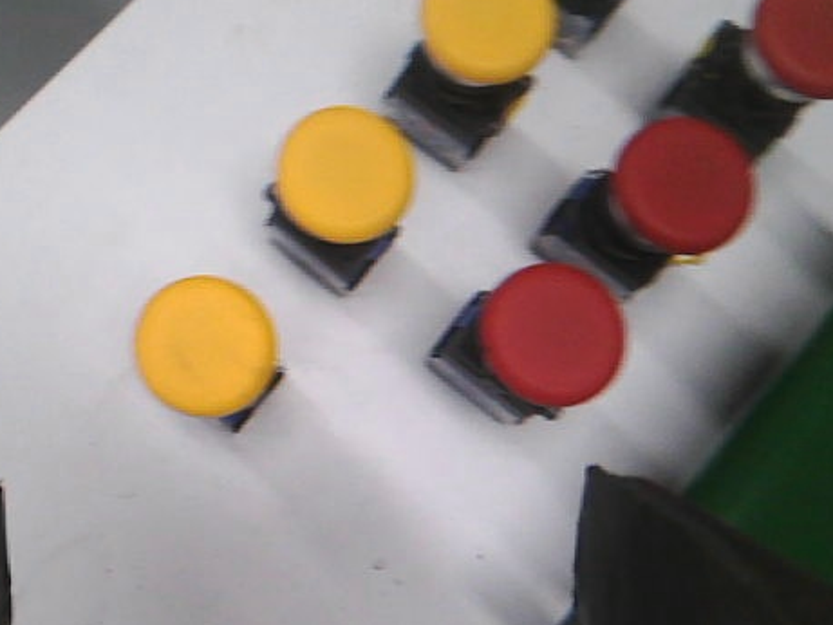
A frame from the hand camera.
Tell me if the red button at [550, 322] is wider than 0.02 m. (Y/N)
Y
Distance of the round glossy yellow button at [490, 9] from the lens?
0.246 m
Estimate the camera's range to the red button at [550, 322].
0.233 m
